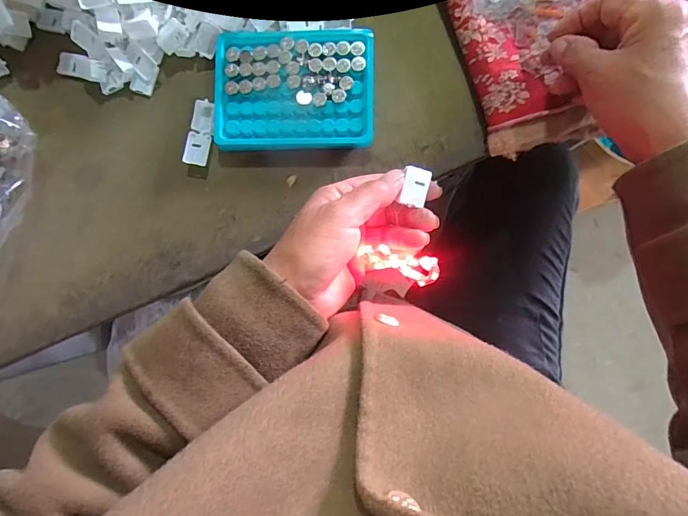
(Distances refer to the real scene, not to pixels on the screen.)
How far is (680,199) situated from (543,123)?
118 millimetres

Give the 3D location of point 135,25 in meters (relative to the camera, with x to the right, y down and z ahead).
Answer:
(-0.168, -0.187, 0.332)

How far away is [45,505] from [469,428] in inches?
8.62

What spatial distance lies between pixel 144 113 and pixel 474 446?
1.181ft

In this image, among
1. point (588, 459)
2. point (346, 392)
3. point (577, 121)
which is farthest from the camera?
point (577, 121)

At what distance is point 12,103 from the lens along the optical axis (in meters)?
0.353

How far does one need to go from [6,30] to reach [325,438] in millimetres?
400

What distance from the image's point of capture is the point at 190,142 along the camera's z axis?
34.6cm

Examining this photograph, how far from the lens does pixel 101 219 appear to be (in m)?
0.360

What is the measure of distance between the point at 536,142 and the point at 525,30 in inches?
3.61

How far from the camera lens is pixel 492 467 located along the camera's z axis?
0.169m

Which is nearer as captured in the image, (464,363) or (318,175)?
(464,363)

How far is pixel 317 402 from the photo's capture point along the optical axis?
0.652ft

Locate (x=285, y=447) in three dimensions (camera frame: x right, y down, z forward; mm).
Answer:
(-25, 83, 181)

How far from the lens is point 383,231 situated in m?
0.309

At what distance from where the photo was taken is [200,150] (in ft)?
1.140

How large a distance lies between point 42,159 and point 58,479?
0.267 m

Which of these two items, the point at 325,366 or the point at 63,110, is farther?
the point at 63,110

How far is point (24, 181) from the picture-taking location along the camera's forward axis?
0.353 metres

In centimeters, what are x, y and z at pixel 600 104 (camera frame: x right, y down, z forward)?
(16.9, -10.1, 27.2)

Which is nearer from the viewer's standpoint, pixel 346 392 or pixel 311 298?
pixel 346 392

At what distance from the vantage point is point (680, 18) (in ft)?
0.803

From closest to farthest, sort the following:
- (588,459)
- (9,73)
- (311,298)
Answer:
1. (588,459)
2. (311,298)
3. (9,73)
